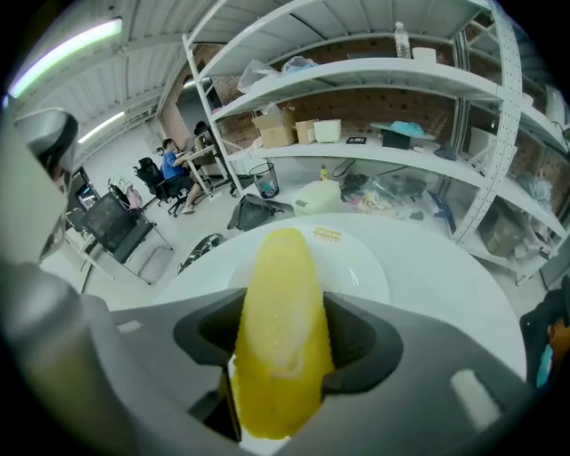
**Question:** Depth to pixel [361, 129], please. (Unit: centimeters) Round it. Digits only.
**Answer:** 91

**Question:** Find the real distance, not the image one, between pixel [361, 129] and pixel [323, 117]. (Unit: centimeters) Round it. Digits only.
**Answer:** 36

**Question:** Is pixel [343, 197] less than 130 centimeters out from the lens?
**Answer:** Yes

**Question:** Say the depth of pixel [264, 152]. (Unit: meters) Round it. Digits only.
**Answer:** 0.93

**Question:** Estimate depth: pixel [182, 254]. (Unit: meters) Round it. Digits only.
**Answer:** 1.20

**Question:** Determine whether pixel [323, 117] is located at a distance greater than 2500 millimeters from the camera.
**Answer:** No

